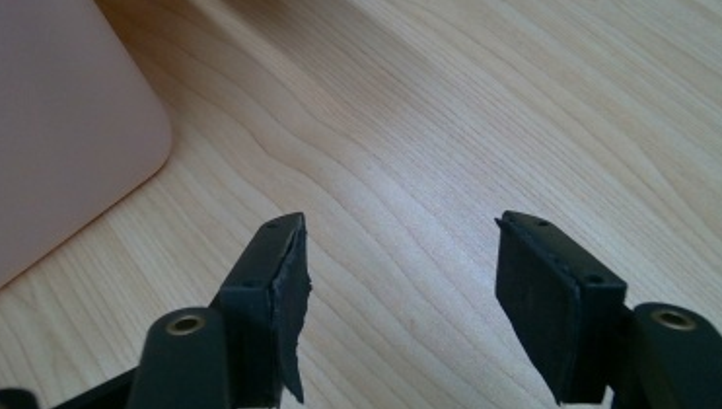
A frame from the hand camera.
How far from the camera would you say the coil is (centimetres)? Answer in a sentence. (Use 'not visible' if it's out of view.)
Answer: not visible
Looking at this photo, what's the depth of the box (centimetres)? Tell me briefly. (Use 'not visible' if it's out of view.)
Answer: About 13.1 centimeters.
